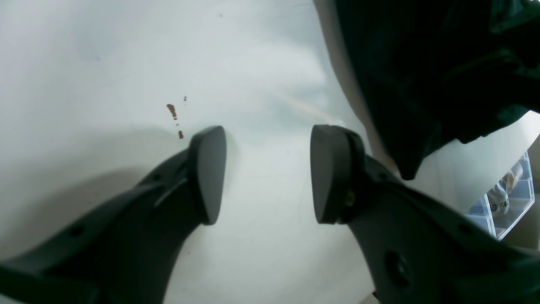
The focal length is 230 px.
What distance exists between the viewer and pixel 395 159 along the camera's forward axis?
0.701ft

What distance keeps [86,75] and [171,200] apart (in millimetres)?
127

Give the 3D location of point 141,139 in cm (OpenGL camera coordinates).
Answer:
(-8.7, 1.0, -15.0)

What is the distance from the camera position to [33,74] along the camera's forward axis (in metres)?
0.136

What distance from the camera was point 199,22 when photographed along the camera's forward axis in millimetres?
167

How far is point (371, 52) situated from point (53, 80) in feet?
0.786

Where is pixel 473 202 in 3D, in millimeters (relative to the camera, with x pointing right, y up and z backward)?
(218, -53, -248)

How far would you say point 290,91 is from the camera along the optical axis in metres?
0.183

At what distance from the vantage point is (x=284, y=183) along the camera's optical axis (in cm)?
17.6

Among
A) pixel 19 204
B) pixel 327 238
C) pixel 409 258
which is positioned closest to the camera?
pixel 409 258

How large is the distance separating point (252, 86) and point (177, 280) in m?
0.145

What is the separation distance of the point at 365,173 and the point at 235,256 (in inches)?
4.68

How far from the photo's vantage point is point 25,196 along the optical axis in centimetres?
13.1

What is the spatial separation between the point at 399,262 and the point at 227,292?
0.426 ft

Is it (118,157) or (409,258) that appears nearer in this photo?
(409,258)

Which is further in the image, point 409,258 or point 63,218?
point 63,218

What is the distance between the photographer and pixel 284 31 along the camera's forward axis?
0.185 m

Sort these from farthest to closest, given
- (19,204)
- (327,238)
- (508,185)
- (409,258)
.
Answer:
1. (508,185)
2. (327,238)
3. (19,204)
4. (409,258)

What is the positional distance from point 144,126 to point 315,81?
133 millimetres

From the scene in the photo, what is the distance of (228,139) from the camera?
0.166 metres

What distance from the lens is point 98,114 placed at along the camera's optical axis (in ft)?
0.474

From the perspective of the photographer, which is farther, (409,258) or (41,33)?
(41,33)

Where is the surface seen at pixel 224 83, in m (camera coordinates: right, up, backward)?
(-0.037, 0.052, -0.168)
